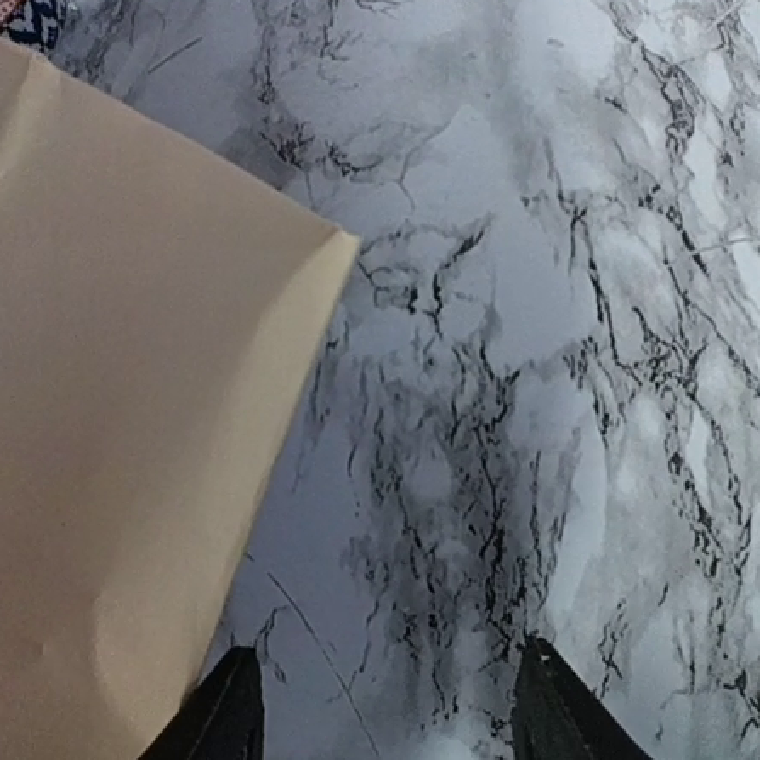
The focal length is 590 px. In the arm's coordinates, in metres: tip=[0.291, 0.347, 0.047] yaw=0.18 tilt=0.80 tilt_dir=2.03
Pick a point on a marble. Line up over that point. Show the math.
Marble: at (621, 415)
Where the gripper would land: (431, 646)
Offset right in the picture ≈ 0.047 m
Offset up in the picture ≈ 0.051 m
Picture right, in the arm's axes = (cos(yaw), sin(yaw)) = (cos(0.18), sin(0.18)) = (0.984, 0.179)
Picture up, in the arm's axes = (-sin(yaw), cos(yaw)) = (-0.179, 0.984)
Move = offset right · picture right + offset up · picture up = 0.047 · (0.984, 0.179) + 0.051 · (-0.179, 0.984) = (0.037, 0.059) m
New position = tip + move = (0.291, 0.347) + (0.037, 0.059) = (0.328, 0.406) m
Distance to move = √(0.037² + 0.059²) = 0.070 m
Lined up already (within 0.02 m)? 0.070 ≥ 0.02, so no
